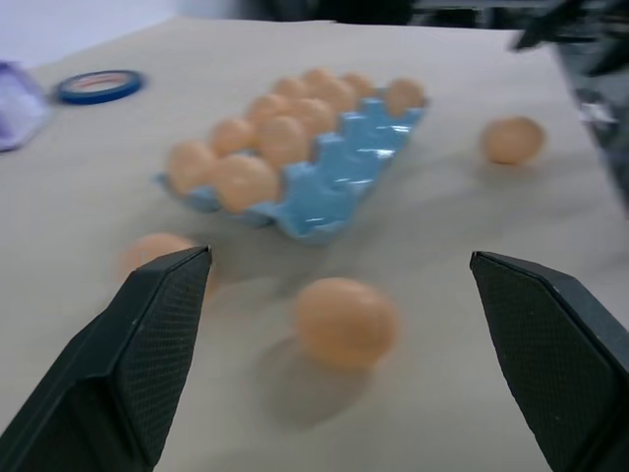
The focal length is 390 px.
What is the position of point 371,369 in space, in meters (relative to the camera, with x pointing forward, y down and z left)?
(0.165, 0.056, -0.025)

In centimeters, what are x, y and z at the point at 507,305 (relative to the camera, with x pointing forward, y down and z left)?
(8.5, 1.5, -4.3)

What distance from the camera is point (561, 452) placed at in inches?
2.60

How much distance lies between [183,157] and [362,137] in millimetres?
131

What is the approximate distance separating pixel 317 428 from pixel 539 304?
0.10 m

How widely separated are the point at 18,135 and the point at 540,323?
476mm

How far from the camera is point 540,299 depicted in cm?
7.3

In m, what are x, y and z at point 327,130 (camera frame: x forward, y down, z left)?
(0.285, -0.079, -0.010)

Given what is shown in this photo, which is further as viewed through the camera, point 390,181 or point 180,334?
point 390,181

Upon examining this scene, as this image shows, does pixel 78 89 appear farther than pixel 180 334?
Yes

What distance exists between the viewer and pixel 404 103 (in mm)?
331

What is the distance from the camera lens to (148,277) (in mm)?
74

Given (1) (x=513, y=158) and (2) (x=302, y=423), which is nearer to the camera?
(2) (x=302, y=423)

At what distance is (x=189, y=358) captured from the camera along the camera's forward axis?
0.284 ft

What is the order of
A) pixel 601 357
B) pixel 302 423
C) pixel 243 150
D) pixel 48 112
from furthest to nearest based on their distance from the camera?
pixel 48 112, pixel 243 150, pixel 302 423, pixel 601 357

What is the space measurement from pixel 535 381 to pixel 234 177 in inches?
7.84

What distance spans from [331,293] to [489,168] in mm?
205

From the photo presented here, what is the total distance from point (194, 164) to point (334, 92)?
156 mm

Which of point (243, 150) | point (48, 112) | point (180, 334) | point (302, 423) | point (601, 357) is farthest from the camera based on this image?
point (48, 112)

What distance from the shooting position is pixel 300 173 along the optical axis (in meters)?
0.25

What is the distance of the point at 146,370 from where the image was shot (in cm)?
6.5

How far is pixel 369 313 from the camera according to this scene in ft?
0.52

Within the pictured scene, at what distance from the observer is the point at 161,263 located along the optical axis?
83mm
